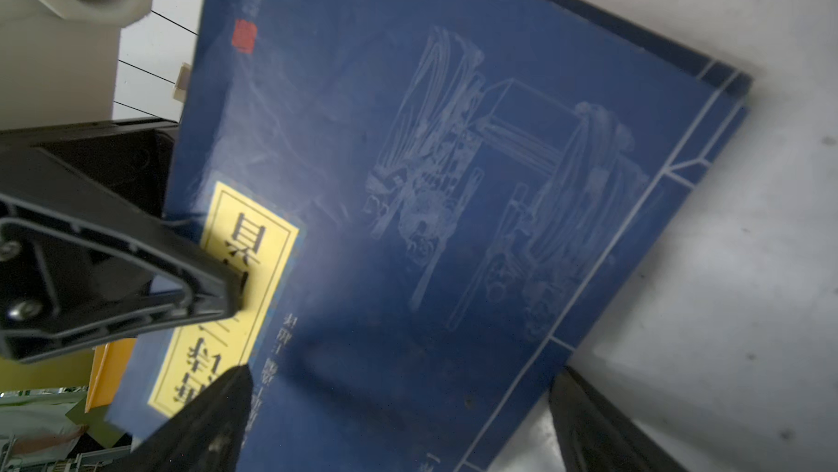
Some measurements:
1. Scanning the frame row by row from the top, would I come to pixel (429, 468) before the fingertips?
no
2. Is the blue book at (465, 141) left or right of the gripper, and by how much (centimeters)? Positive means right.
1.7
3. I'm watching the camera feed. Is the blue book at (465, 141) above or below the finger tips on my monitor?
above
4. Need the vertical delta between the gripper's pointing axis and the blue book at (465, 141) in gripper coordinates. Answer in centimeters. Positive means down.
-6.5
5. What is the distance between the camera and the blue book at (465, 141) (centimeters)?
8.2
